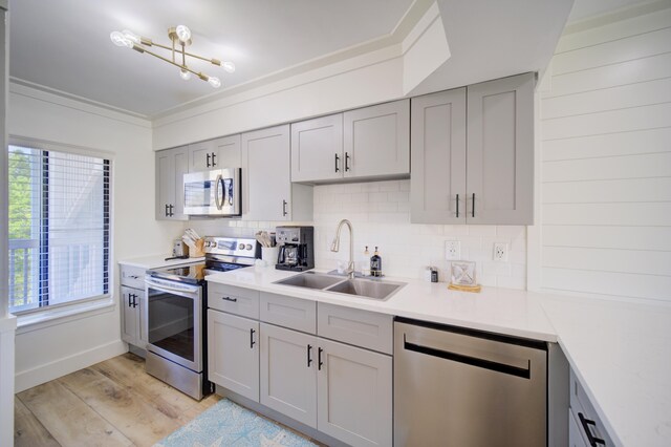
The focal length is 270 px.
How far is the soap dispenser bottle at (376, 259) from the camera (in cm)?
215.0
